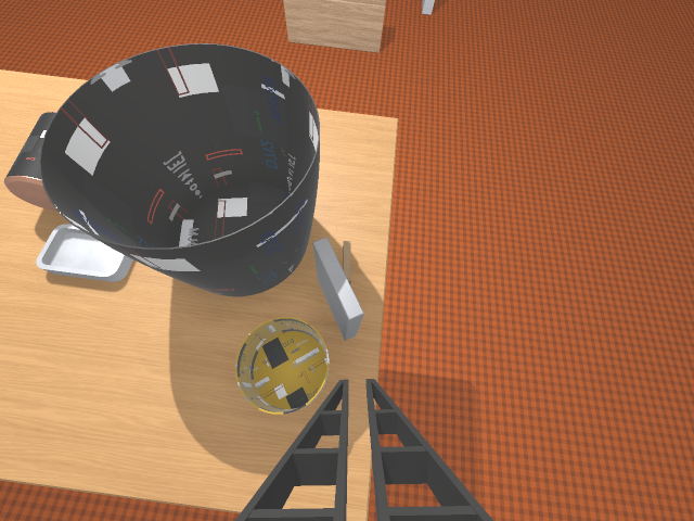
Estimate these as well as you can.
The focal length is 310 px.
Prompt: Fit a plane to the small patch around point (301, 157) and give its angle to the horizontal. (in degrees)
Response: 83 deg

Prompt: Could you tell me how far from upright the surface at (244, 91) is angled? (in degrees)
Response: 5 deg

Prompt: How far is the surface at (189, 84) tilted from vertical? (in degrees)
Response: 5 deg

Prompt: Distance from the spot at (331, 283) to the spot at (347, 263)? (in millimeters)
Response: 96 mm

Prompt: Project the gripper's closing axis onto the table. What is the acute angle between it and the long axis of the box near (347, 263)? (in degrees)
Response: 89 deg

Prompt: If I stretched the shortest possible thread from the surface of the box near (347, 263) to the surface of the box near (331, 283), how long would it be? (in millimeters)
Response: 11 mm

